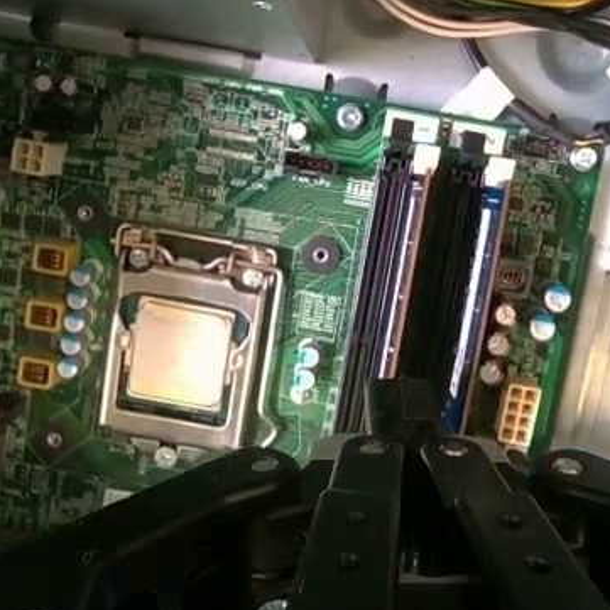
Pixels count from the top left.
**Is the 10 cm opening of the gripper wide enough for the processor socket seen at (198, 298)?**
yes

**Does the processor socket seen at (198, 298) need moving right or left to be centred horizontally in the frame?**
right

**What should the robot do to move the motherboard seen at (112, 269) to where the processor socket seen at (198, 298) is? Give the distances along the camera's left/right, up/down and forward/back. [cm] Count right and up and forward as positive.**
2.7, -0.9, -0.2

